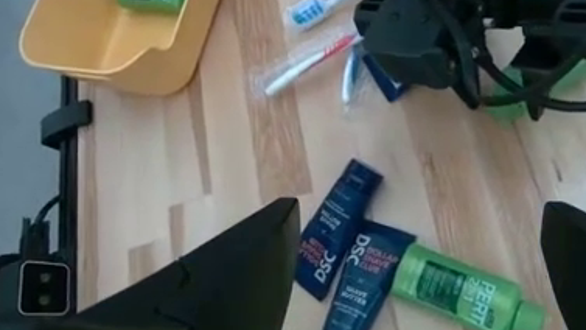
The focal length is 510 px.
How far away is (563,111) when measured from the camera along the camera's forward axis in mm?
307

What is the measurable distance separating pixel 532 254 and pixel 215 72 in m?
0.319

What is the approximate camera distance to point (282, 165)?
0.427m

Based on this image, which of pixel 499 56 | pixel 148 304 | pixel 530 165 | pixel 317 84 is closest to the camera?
pixel 148 304

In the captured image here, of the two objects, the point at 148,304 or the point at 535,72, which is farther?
the point at 535,72

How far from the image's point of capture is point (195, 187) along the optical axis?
458mm

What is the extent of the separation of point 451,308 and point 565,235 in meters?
0.246

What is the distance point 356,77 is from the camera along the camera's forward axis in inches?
16.48

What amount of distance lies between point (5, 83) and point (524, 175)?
2045mm

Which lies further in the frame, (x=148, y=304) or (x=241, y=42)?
(x=241, y=42)

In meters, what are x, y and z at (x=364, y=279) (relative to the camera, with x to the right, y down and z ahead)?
(0.051, 0.079, 0.354)

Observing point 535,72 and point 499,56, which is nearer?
point 535,72

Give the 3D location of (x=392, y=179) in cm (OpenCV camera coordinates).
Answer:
(7.7, 1.1, 38.2)

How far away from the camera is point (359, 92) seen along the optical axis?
41.4 centimetres

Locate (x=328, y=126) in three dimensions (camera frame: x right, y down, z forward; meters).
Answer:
(0.031, -0.032, 0.418)

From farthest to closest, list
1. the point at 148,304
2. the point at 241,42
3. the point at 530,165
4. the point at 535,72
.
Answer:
the point at 241,42 > the point at 530,165 > the point at 535,72 > the point at 148,304

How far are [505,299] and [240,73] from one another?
0.298 m

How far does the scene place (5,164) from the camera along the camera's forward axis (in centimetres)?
184.9

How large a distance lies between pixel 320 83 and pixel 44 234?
276 mm

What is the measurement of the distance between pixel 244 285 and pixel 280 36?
0.410 m

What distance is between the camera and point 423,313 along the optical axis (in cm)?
34.6

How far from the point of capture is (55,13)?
495 mm

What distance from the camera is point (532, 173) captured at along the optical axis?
13.28 inches
